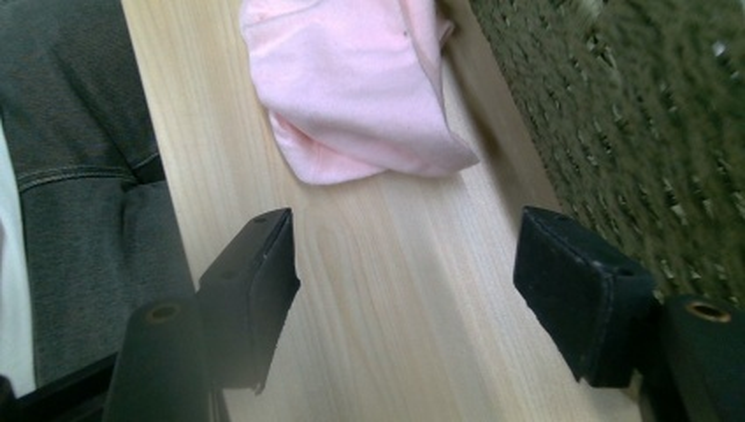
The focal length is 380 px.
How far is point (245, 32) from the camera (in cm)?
19.9
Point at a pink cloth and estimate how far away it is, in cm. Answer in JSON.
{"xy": [345, 53], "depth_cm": 18.5}
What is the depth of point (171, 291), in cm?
28.1
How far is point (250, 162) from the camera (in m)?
0.20
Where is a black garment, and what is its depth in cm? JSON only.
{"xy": [104, 250], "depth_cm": 28.5}
